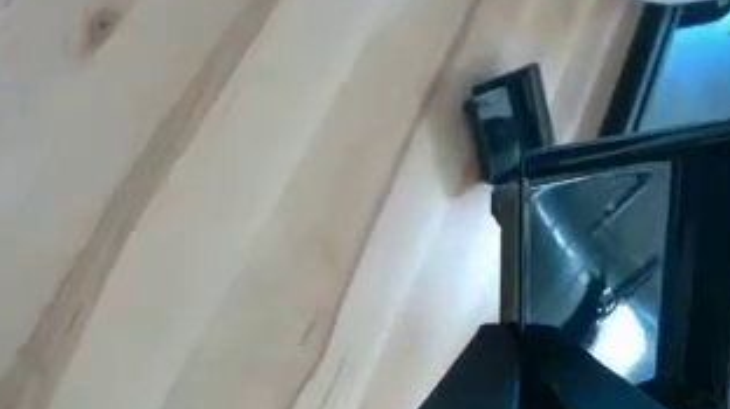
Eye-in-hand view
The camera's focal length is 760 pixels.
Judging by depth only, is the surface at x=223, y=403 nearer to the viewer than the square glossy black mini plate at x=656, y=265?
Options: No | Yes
No
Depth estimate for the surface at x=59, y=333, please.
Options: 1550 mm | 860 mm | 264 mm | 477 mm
264 mm
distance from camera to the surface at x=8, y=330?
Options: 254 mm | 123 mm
254 mm
